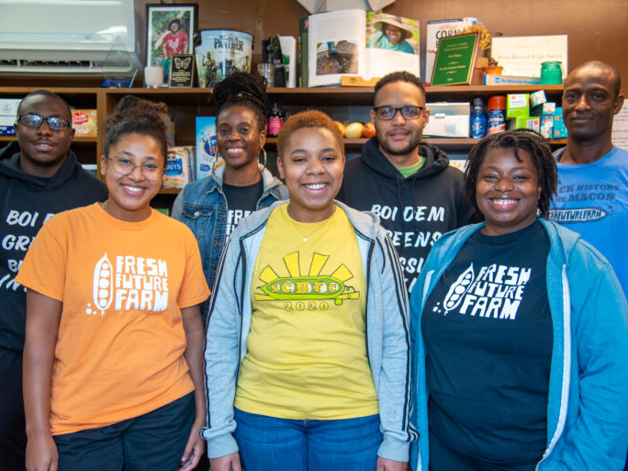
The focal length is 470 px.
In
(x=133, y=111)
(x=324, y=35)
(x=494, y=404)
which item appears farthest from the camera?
(x=324, y=35)

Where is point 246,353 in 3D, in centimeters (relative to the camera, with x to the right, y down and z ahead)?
(-19, 33, 133)

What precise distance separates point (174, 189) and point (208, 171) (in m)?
0.22

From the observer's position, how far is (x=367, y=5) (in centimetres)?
297

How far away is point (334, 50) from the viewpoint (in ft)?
8.92

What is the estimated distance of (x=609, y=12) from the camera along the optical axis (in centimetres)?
299

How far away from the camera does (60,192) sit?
1715mm

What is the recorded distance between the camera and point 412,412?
133 centimetres

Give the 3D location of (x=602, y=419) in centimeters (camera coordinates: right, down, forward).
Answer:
(66, 42, 107)

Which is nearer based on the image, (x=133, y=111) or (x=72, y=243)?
(x=72, y=243)

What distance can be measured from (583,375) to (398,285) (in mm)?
493

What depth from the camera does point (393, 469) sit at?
1.21 m

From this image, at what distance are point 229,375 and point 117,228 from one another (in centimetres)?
52

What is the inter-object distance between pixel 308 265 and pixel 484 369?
519 millimetres

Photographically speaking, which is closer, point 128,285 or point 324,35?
point 128,285

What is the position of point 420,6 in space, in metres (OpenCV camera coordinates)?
(0.69, -1.49, 3.07)

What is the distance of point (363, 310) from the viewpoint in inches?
50.8

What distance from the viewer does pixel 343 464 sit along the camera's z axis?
122cm

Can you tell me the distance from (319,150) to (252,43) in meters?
1.74

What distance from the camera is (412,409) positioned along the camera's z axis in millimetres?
1320

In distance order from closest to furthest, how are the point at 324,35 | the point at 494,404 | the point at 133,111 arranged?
the point at 494,404
the point at 133,111
the point at 324,35

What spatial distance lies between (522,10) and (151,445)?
3202 mm

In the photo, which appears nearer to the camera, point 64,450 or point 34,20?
point 64,450
